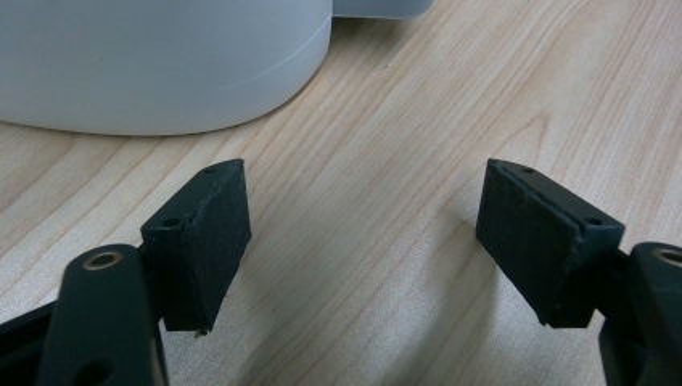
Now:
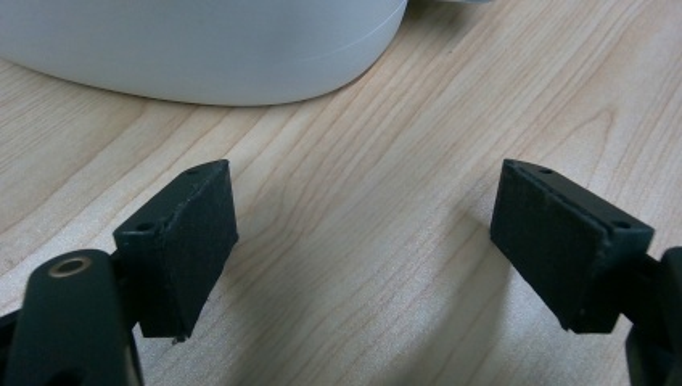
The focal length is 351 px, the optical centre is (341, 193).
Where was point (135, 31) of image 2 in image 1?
[43, 69]
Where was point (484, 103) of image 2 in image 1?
[420, 117]
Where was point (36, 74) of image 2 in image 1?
out of view
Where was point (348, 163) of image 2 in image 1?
[281, 187]
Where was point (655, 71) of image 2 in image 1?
[586, 75]
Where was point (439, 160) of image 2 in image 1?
[374, 178]
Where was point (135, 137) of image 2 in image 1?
[63, 174]
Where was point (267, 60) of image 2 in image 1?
[186, 90]
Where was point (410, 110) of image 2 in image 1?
[345, 128]
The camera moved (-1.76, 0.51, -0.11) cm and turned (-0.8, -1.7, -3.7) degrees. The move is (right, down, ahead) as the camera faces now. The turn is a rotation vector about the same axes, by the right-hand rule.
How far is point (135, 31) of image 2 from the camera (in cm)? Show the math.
In image 1: (43, 69)
Lens distortion: small
With the camera's turn undone = (43, 69) rotated by (0.8, 1.7, 3.7) degrees = (67, 48)
Shift in x = 67 - 135 = -68 px
Pixels from centre = 67 - 341 = -274 px
Depth = (focal length * move right - pixels from centre * move ahead) / shift = (351 * (-1.76) - (-274) * (-0.11)) / (-68) = (-617.76 - 30.14) / (-68) = -647.9 / (-68) = 9.5 cm
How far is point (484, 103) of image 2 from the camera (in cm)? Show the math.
In image 1: (420, 117)
Lens distortion: small
With the camera's turn undone = (420, 117) rotated by (0.8, 1.7, 3.7) degrees = (436, 117)
Shift in x = 436 - 484 = -48 px
Pixels from centre = 436 - 341 = 95 px
Depth = (focal length * move right - pixels from centre * move ahead) / shift = (351 * (-1.76) - 95 * (-0.11)) / (-48) = (-617.76 - (-10.45)) / (-48) = -607.31 / (-48) = 12.7 cm
